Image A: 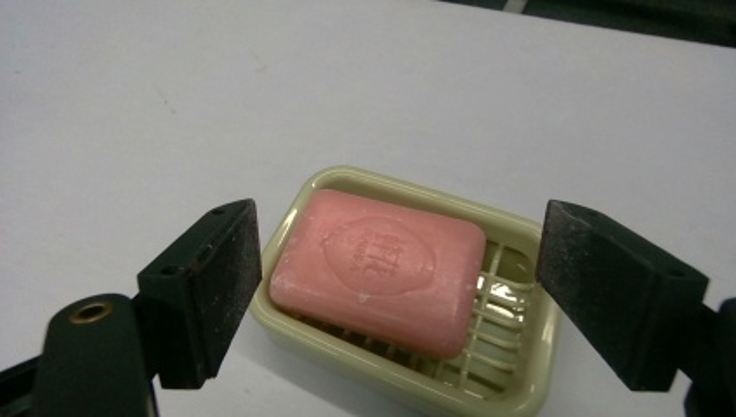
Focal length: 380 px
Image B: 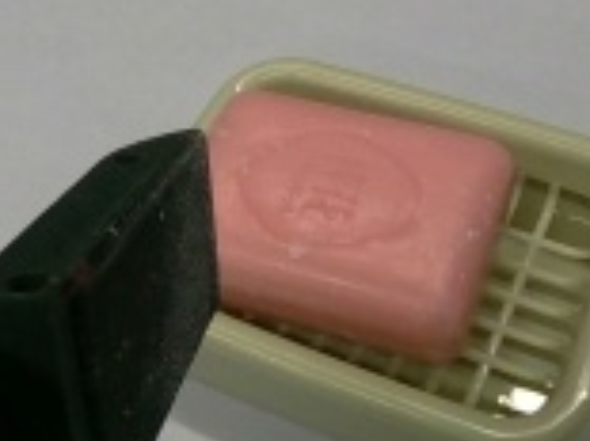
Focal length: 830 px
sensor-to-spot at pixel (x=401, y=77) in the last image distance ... 10.5 inches
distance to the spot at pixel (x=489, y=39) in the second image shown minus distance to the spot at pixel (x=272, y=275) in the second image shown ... 3.1 inches
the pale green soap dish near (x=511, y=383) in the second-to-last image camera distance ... 5.4 inches
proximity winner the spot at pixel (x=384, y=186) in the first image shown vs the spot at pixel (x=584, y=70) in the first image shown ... the spot at pixel (x=384, y=186) in the first image shown
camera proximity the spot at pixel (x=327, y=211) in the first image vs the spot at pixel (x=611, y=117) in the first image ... the spot at pixel (x=327, y=211) in the first image
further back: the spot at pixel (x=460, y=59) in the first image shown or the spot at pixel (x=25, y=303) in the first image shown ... the spot at pixel (x=460, y=59) in the first image shown
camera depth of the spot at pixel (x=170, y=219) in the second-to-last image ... 8.5 inches
